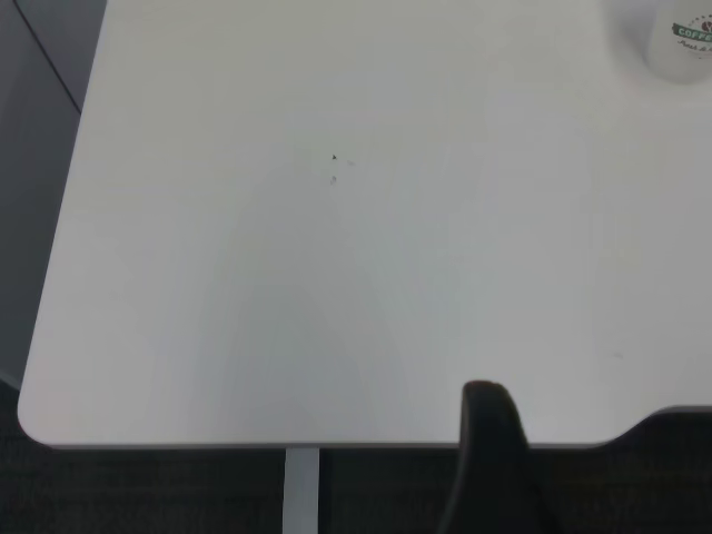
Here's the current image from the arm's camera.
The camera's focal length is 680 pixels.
- camera-to-spot at pixel (42, 145) distance: 101.3cm
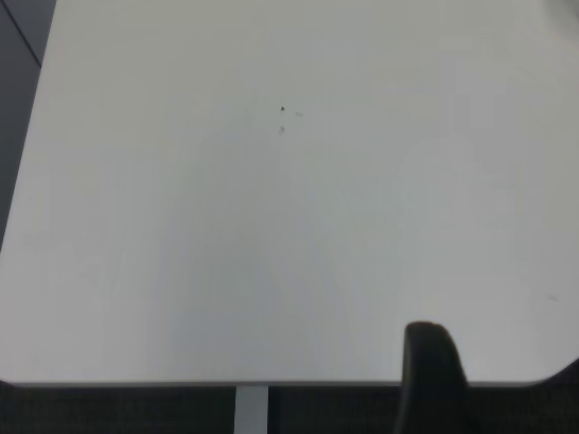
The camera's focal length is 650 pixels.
- camera-to-spot at pixel (338, 80) distance: 57.4cm
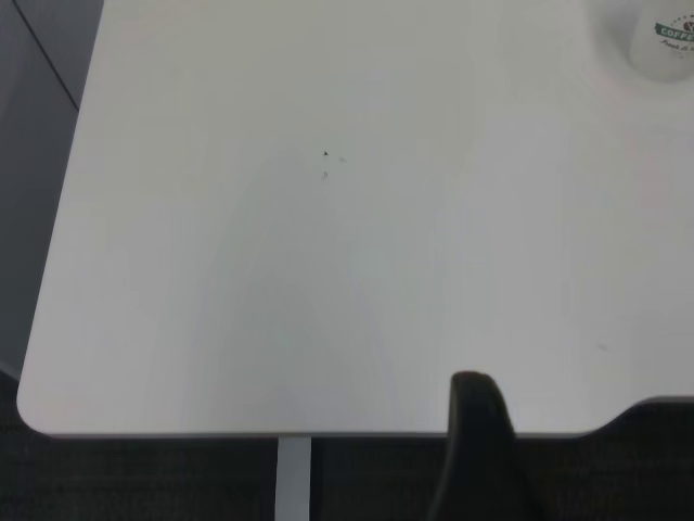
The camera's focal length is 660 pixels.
- camera-to-spot at pixel (569, 491) distance: 125.6cm
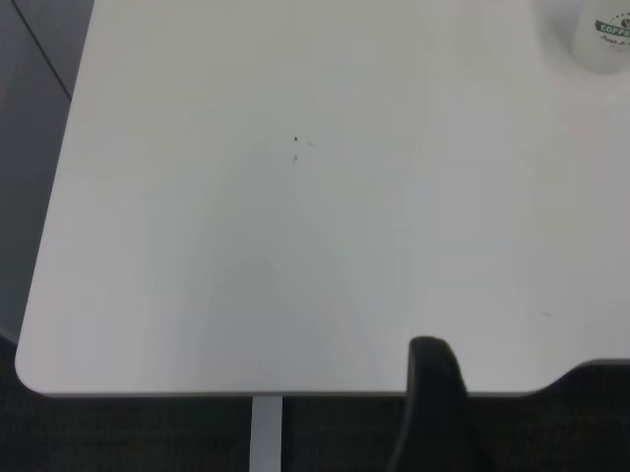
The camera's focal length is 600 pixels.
- camera-to-spot at pixel (419, 206) distance: 52.6cm
